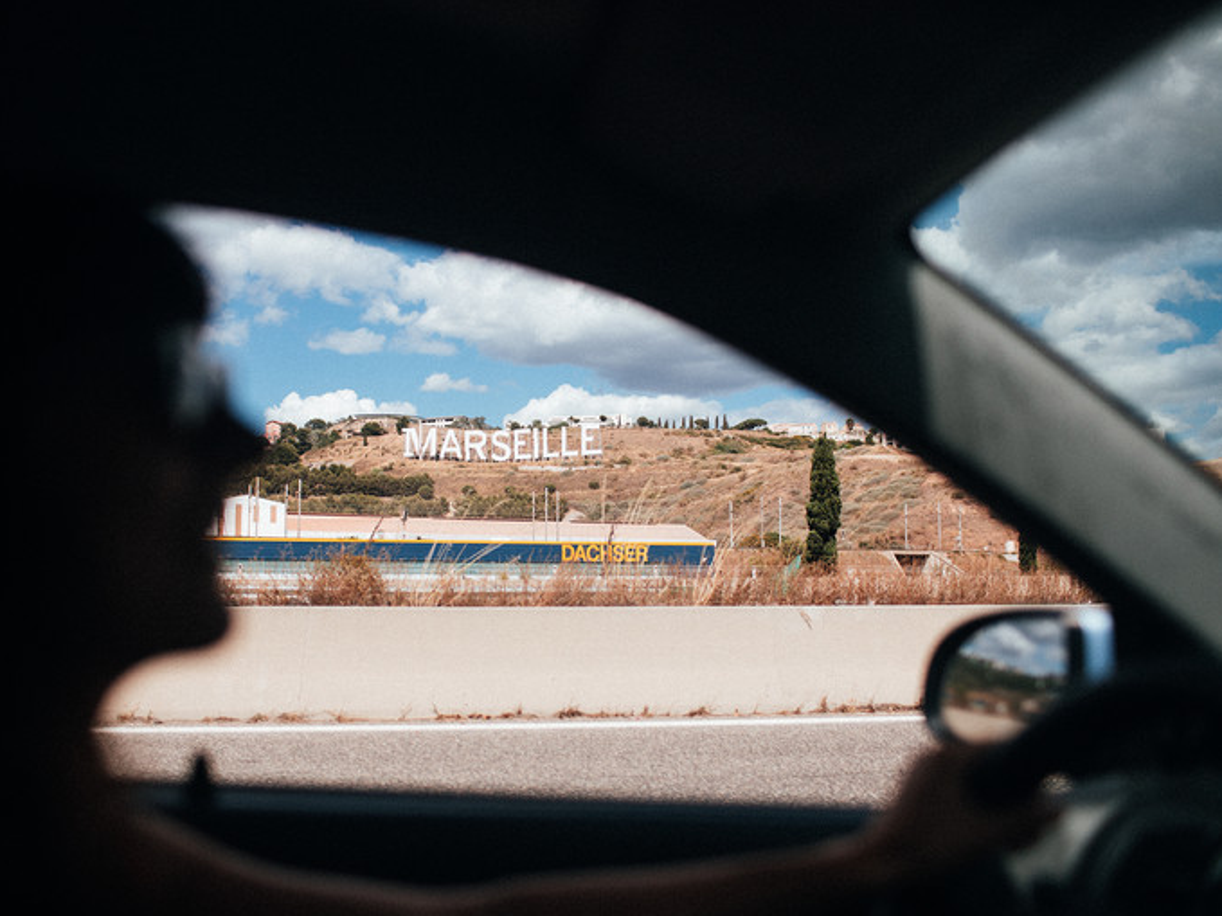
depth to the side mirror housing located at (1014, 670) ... 51.4 in.
